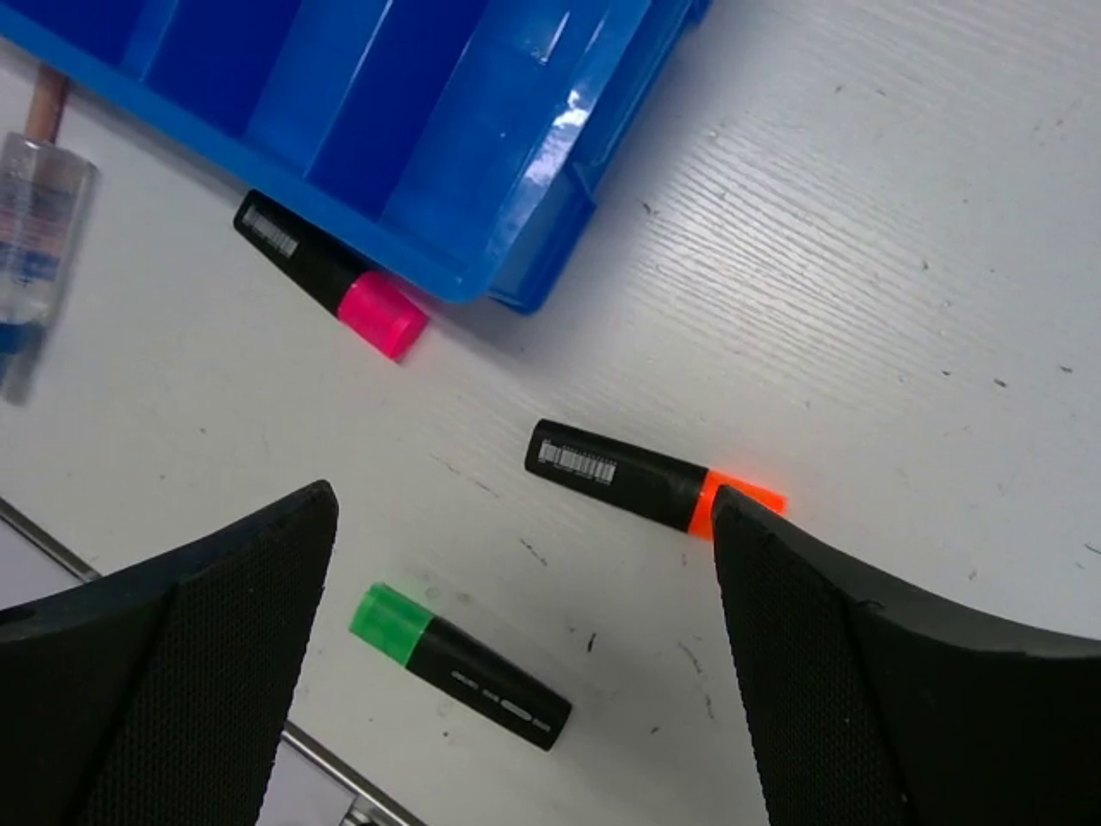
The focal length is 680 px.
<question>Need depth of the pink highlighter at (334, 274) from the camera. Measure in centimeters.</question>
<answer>Roughly 29.7 cm.</answer>
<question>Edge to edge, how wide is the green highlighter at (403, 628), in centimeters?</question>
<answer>It measures about 2.6 cm.</answer>
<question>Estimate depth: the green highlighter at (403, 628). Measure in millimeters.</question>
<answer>It's roughly 297 mm from the lens.</answer>
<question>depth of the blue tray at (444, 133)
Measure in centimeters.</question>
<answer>Roughly 29.2 cm.</answer>
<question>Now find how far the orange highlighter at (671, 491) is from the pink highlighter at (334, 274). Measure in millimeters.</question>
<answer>Around 173 mm.</answer>
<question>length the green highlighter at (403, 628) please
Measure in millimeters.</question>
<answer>103 mm end to end.</answer>
